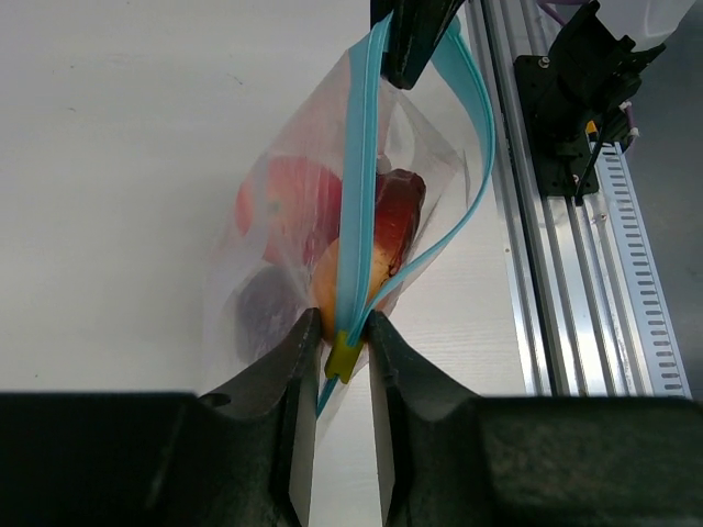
Input: What distance is pixel column 371, row 111 from the camera at? A rough figure will do.
Output: Along the camera's viewing axis, pixel column 371, row 111 is 0.13m out.
Input: Depth ordering question: pixel column 177, row 376 in front of pixel column 165, row 157 relative to the camera? True or false?
Output: True.
Input: What's the depth of pixel column 623, row 208 in this frame? A rough figure will do.
Output: Measured from the camera, pixel column 623, row 208 is 0.49m away.
Input: camera distance: pixel column 566, row 379 less than pixel column 548, row 494? True or false?
Output: False.
